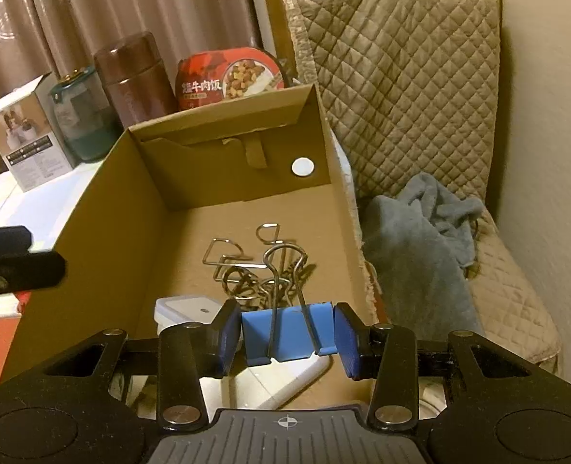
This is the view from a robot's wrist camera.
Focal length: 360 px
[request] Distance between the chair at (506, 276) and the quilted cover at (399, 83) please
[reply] Best guess: 17.1 in.
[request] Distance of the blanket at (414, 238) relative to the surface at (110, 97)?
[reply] approx 21.8 in
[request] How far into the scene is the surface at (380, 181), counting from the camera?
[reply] Its depth is about 28.3 in.
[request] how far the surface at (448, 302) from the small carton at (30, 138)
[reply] That's roughly 31.5 in.
